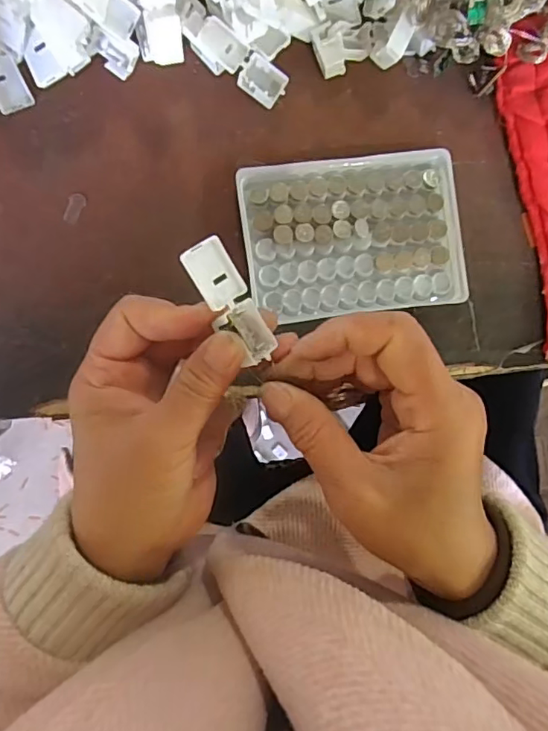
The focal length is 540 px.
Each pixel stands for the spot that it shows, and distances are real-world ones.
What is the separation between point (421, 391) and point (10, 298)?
0.789 feet

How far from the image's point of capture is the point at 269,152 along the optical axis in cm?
32.3

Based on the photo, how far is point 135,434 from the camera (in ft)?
0.759

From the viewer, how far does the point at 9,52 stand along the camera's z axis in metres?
0.296

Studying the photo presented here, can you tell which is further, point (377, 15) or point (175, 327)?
point (377, 15)

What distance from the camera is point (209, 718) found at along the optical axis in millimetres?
204

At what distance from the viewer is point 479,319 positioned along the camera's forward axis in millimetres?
329

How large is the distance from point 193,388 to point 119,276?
0.428 feet

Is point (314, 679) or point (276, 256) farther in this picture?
point (276, 256)

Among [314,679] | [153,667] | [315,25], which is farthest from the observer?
[315,25]

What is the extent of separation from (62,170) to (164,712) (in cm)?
28.4

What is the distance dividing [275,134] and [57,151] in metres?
0.130

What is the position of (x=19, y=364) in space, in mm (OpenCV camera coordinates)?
(-149, -1, 318)

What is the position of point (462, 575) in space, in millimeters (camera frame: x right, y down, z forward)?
(81, 90, 231)

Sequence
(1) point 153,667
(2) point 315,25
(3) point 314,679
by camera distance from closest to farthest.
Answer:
(3) point 314,679, (1) point 153,667, (2) point 315,25

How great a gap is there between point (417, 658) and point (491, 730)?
3.0cm

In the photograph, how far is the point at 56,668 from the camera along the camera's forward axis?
0.810 ft

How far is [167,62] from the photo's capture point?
0.308 meters

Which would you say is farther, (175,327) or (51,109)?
(51,109)

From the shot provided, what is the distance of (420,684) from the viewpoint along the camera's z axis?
18.8 centimetres

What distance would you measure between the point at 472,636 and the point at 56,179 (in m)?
0.322

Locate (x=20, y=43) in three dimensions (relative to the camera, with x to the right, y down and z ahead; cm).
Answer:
(-13.7, -17.4, 28.8)

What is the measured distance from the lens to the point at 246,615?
238 millimetres
